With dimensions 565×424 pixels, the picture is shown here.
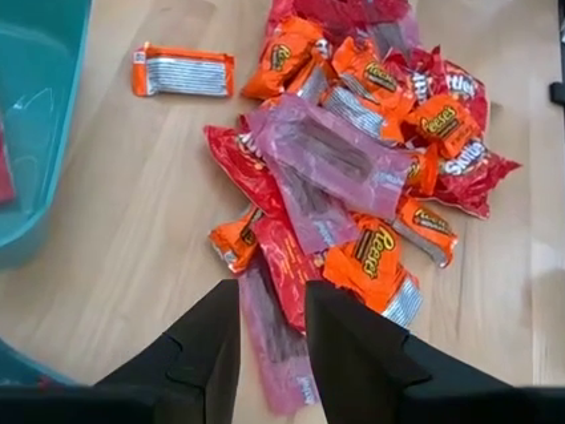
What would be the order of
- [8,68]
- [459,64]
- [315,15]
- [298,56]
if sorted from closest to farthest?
[8,68] < [298,56] < [315,15] < [459,64]

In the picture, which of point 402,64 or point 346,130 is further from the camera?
point 402,64

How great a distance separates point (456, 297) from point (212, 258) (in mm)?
195

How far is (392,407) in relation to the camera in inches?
2.53

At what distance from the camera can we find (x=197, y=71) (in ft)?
1.05

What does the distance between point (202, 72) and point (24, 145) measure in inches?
5.38

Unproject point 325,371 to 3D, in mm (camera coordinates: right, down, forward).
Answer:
(9, 35, 94)

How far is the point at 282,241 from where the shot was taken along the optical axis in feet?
0.94

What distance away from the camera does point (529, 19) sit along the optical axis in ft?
1.74

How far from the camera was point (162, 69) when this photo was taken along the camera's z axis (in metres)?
0.31

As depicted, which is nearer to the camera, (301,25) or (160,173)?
(160,173)

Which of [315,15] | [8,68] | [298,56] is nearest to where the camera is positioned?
[8,68]

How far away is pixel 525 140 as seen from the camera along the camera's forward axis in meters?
0.45

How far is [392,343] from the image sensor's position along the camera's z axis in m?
0.07

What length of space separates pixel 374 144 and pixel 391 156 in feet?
0.05

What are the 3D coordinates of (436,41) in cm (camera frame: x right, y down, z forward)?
(15.5, -17.3, 45.9)

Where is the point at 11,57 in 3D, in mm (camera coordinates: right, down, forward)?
(-190, -108, 285)

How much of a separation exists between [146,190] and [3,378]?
14.0 cm

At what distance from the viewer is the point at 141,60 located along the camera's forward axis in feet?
1.02

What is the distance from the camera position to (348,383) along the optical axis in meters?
0.08

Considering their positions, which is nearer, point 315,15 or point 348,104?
point 348,104

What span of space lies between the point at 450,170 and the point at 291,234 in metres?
0.15

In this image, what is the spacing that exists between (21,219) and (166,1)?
21.9cm
